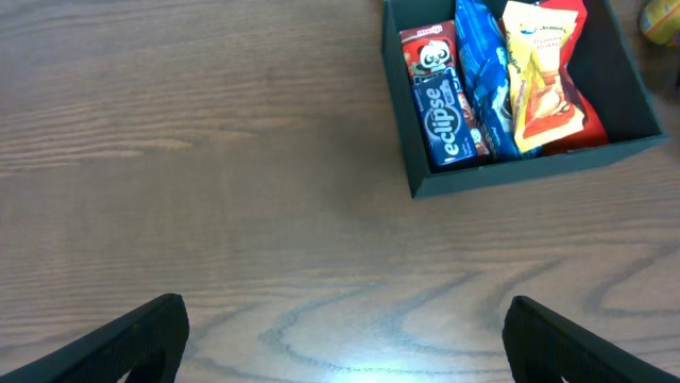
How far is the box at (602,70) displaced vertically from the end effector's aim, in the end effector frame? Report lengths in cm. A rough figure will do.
up by 3 cm

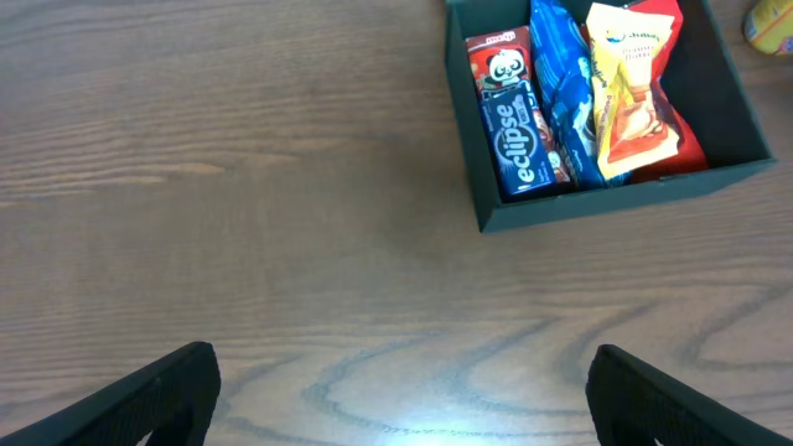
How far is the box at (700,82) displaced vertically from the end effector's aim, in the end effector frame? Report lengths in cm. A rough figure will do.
up by 3 cm

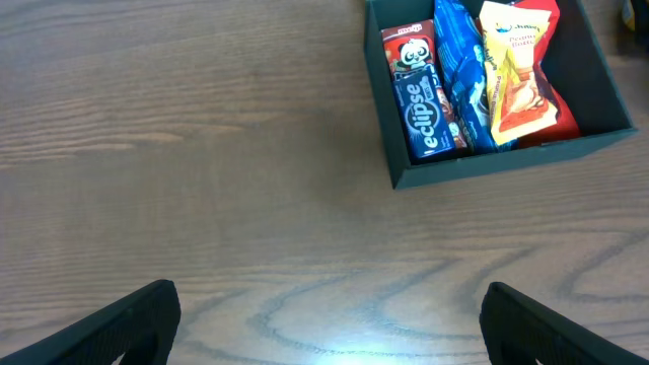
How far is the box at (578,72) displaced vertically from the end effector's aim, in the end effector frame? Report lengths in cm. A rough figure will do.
up by 3 cm

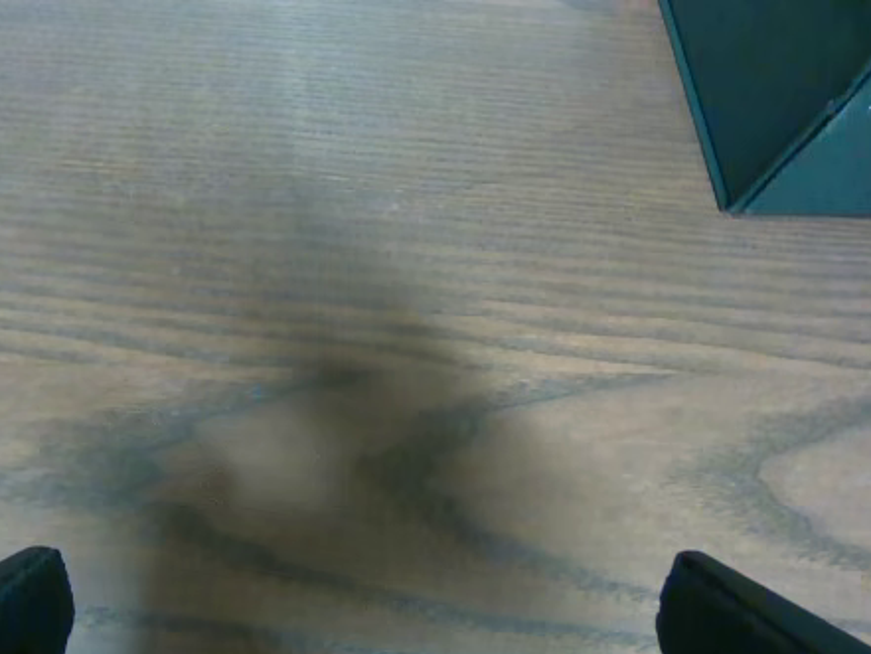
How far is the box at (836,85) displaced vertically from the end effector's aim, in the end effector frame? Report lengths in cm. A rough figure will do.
up by 6 cm

